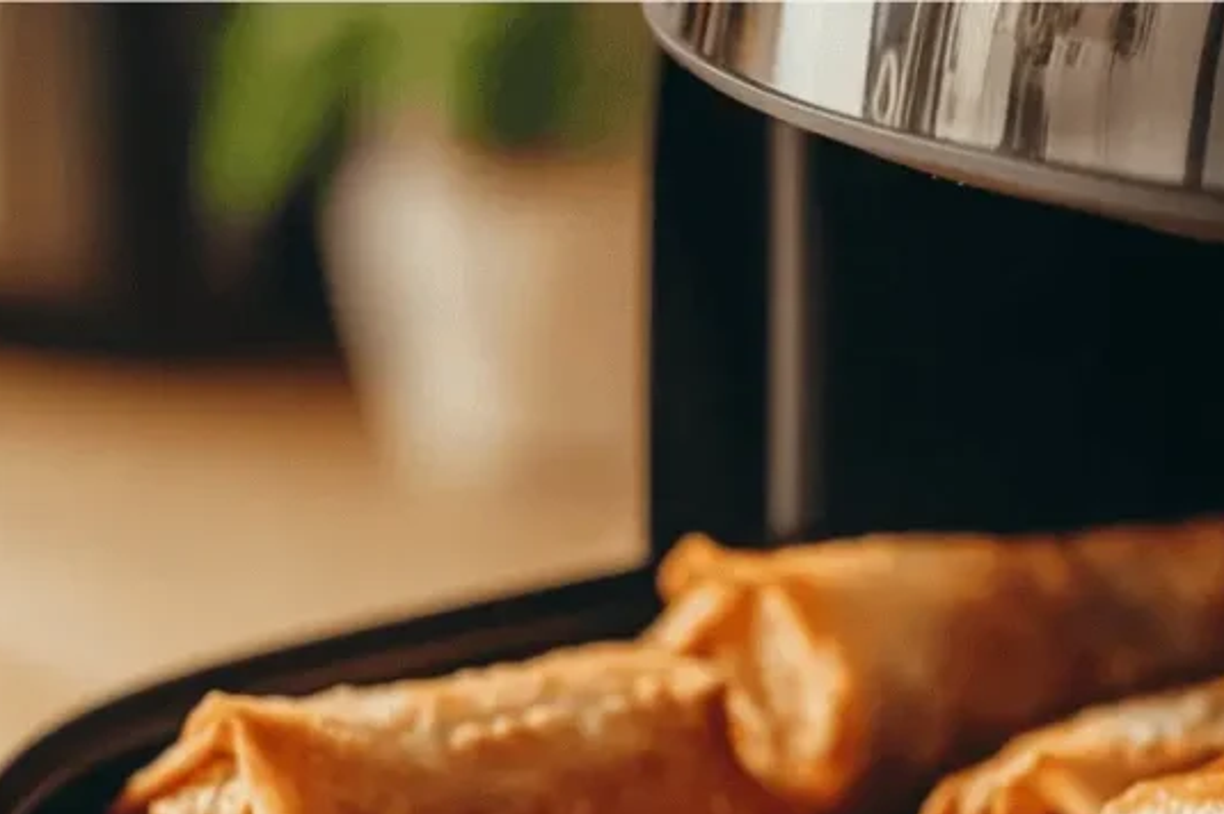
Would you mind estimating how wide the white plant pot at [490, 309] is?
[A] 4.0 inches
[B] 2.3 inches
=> A
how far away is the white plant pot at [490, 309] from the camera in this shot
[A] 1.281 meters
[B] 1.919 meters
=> A
